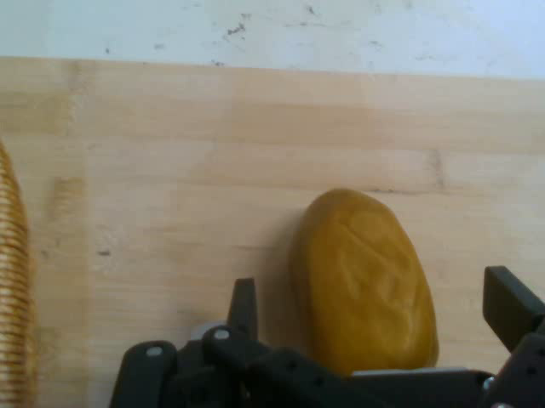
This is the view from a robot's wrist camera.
Compared with the spot at pixel x=50, y=204, is the brownish-yellow potato at x=362, y=275 farther from the camera?
Answer: No
Can you tell how far the spot at pixel x=473, y=14 is from the camera? [m]
Answer: Approximately 0.327 meters
Find the distance between the spot at pixel x=532, y=301 and the camera. [m]
Answer: Approximately 0.144 meters
How much is the distance from the brownish-yellow potato at x=362, y=275 to the spot at pixel x=349, y=352? [m]
Answer: Approximately 0.028 meters
Tell me the distance from the viewpoint to the spot at pixel x=184, y=330. [m]
Answer: Approximately 0.236 meters
the camera and the spot at pixel x=349, y=352 less than 0.3 meters apart?
Answer: Yes
